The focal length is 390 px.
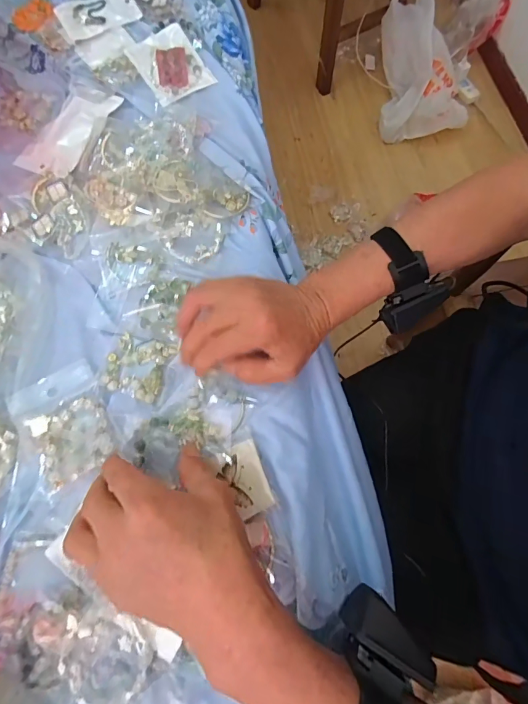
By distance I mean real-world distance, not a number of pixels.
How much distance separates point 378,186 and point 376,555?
113.6 centimetres

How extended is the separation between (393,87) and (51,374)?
1.298 meters

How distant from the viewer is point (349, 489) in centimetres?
39.3

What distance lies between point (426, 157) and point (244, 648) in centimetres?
133.3

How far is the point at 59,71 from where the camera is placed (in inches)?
18.41

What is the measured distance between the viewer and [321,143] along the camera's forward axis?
3.911 feet

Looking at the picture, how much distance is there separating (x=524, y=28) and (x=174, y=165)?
153.8 centimetres

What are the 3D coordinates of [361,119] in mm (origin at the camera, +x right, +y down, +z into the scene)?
(342, -813, 1207)

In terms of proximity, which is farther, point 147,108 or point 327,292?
point 147,108

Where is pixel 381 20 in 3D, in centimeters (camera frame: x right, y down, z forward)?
(37.1, -105.2, 104.1)

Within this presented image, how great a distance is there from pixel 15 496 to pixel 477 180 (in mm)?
490

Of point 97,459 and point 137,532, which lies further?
point 97,459

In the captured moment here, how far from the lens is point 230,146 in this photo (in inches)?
16.66

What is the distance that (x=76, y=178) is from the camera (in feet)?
1.414

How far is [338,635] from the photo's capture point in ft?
1.081

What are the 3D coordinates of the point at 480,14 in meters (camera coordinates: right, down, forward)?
(0.693, -1.081, 1.019)

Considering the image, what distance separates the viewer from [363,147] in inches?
46.67

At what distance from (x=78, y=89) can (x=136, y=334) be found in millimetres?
328

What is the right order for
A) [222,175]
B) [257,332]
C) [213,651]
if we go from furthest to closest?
[222,175] > [257,332] > [213,651]

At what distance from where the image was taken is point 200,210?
15.62 inches

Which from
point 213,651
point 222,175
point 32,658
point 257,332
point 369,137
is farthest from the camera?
point 369,137

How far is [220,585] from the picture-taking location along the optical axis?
26.8 cm

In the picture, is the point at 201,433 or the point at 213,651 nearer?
the point at 213,651
